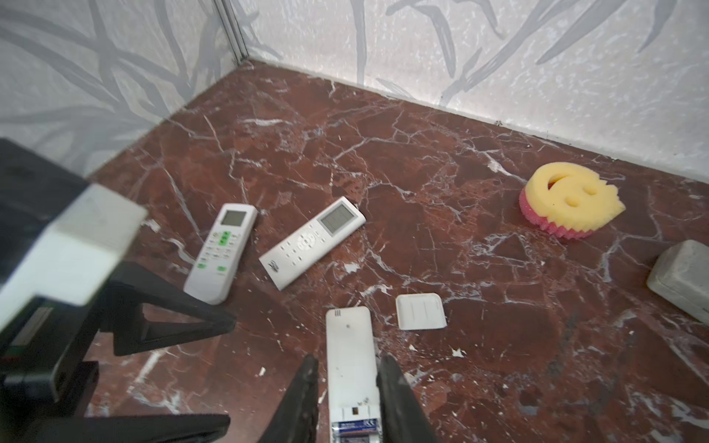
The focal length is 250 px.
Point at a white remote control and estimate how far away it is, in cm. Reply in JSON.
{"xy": [289, 259], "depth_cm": 34.3}
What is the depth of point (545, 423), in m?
0.247
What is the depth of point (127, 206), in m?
0.101
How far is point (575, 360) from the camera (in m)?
0.272
